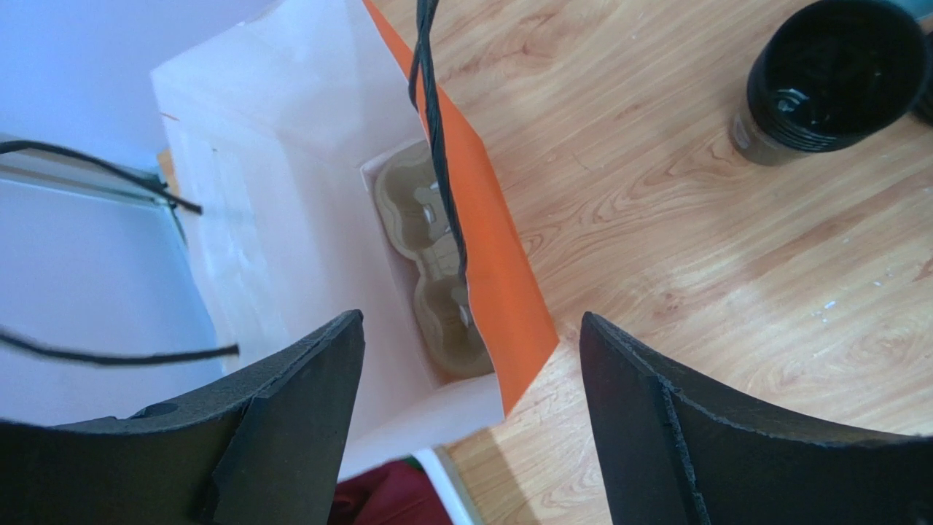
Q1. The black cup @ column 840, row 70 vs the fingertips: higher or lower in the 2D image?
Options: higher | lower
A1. higher

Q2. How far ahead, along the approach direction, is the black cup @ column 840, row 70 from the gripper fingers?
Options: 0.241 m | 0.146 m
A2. 0.241 m

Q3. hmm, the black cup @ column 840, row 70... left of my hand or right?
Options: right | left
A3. right

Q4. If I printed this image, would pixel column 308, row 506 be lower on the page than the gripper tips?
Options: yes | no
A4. yes

